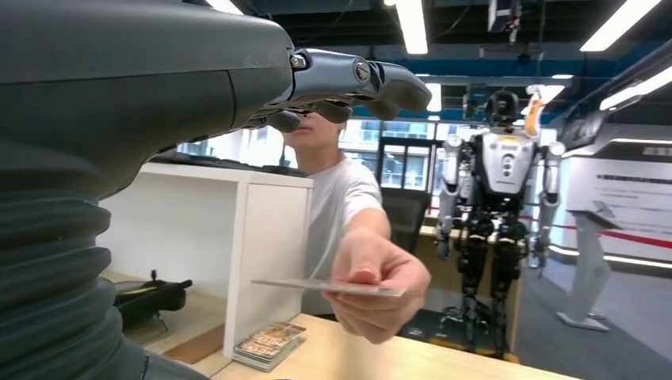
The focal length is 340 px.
Question: Guess how far pixel (550, 207) is from the lens. I need it in m. Tell me briefly.
Answer: The estimated depth of pixel (550, 207) from the camera is 2.2 meters.

